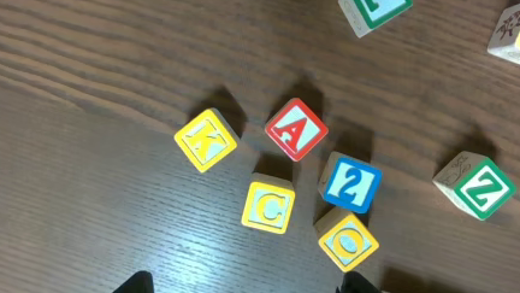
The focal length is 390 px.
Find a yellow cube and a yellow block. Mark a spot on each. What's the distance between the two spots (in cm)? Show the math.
Yellow cube: pixel (206, 138), depth ≈ 24.7 cm
Yellow block: pixel (348, 241), depth ≈ 25.3 cm
Difference across the image ≈ 11.3 cm
Depth difference = 25.3 - 24.7 = 0.6 cm
Distance = √(difference across the image² + depth difference²) = √(11.3² + 0.6²) = 11.3 cm
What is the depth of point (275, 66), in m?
0.269
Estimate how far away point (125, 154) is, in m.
0.282
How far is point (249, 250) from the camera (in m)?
0.288
